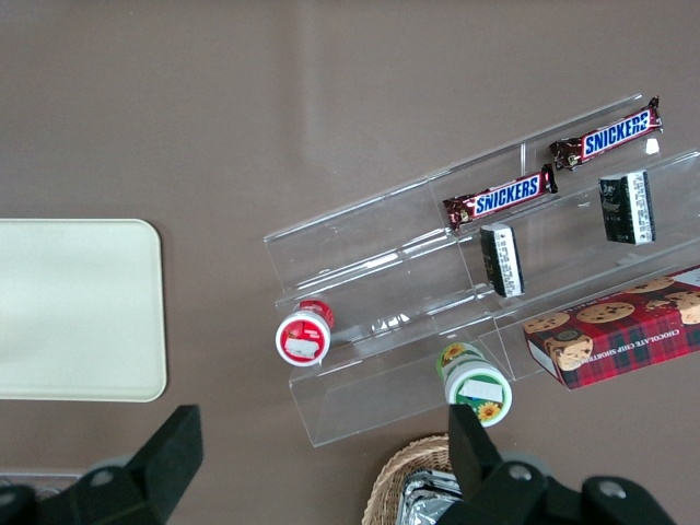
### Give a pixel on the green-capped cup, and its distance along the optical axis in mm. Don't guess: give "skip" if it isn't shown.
475,389, 351 millimeters

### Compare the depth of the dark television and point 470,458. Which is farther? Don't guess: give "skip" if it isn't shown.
skip

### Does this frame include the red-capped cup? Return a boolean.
true

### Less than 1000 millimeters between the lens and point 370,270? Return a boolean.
true

